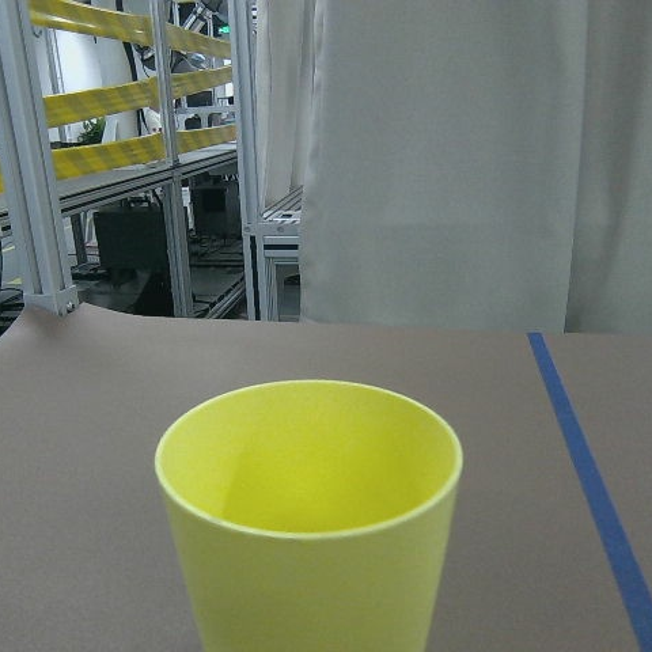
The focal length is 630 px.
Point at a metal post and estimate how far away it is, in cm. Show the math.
Pixel: (7, 55)
Endpoints: (1, 161), (50, 153)
Apparent size = sqrt((50 - 1)^2 + (161 - 153)^2) = 50 px
True size: about 4.0 cm
Depth = focal length * true size / apparent size = 630 * 4.0 / 50 = 50.4 cm
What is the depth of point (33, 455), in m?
0.372
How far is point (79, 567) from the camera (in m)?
0.277
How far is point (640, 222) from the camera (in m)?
0.715
